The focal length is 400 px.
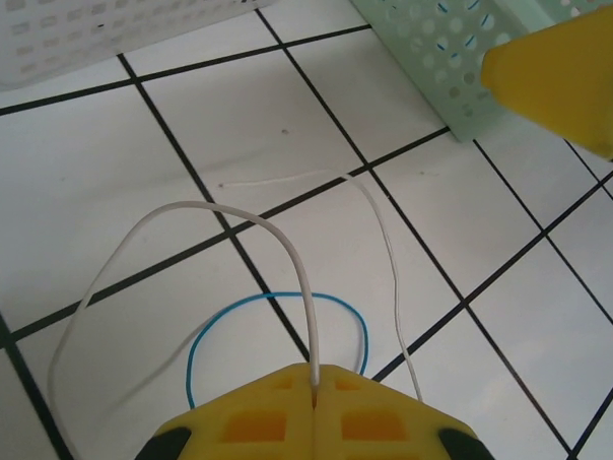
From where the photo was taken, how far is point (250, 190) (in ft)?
0.705

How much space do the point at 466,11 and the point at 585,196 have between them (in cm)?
18.2

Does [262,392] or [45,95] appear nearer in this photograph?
[262,392]

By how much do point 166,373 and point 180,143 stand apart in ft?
0.377

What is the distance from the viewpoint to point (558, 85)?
9.2 cm

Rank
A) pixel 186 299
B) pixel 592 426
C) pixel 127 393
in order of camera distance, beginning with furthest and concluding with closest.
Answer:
pixel 592 426
pixel 186 299
pixel 127 393

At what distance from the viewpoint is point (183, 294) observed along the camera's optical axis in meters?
0.182

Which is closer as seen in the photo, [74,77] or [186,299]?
[186,299]

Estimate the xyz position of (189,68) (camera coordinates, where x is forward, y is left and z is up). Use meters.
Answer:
(0.233, 0.068, 0.093)

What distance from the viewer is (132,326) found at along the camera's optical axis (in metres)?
0.169

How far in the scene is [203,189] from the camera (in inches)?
8.10

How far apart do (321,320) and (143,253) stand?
0.296 ft

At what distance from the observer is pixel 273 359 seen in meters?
0.184

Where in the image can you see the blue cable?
(278, 294)

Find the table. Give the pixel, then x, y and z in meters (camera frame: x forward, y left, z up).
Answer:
[109, 175], at (0.192, 0.094, 0.026)

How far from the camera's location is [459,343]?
0.726ft

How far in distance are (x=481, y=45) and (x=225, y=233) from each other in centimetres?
18.8

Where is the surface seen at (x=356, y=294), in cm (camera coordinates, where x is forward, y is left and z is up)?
(21.2, -2.7, -3.4)

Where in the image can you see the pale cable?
(245, 214)

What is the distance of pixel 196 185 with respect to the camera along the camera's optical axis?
8.08 inches
